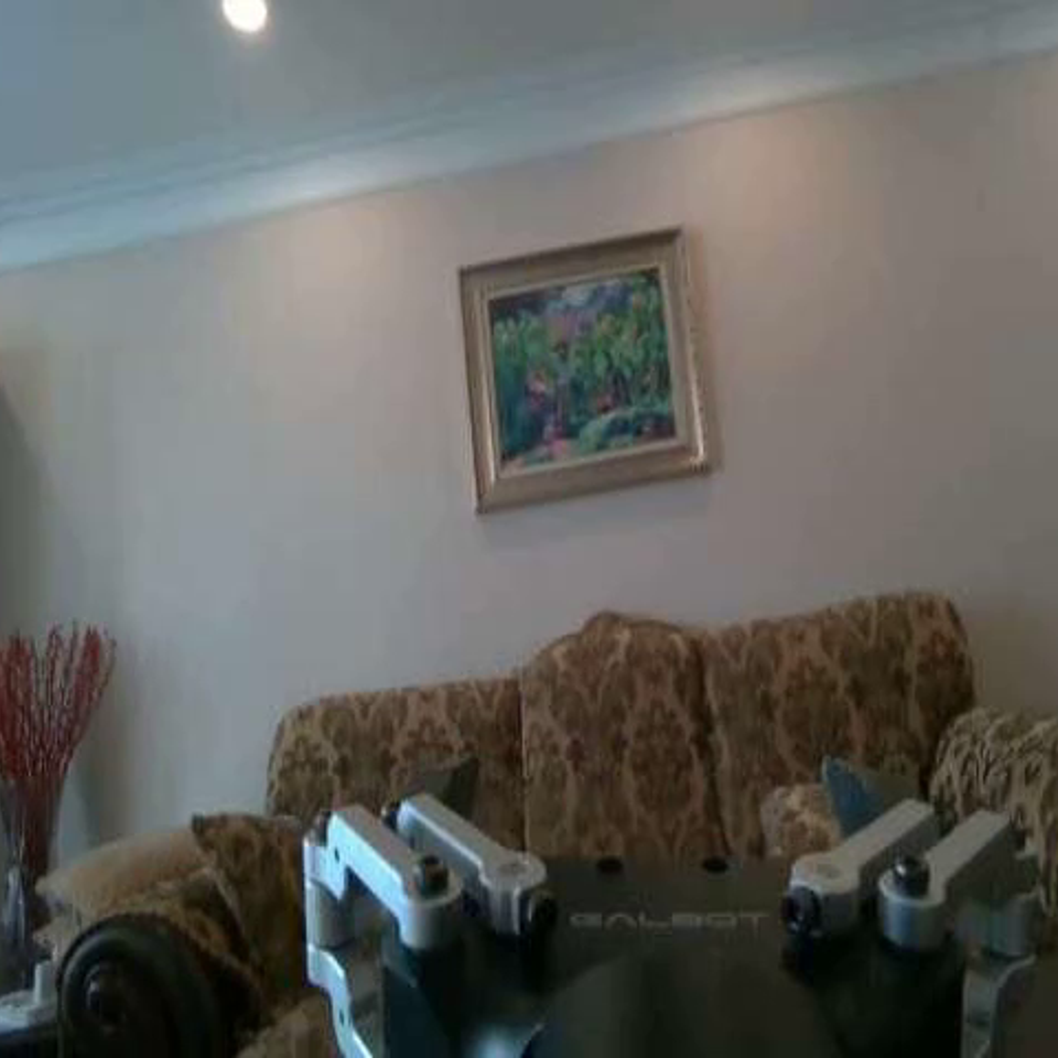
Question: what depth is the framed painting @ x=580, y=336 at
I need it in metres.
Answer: The framed painting @ x=580, y=336 sits about 2.44 metres away.

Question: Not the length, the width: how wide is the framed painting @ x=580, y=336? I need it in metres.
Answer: Approximately 0.77 metres.

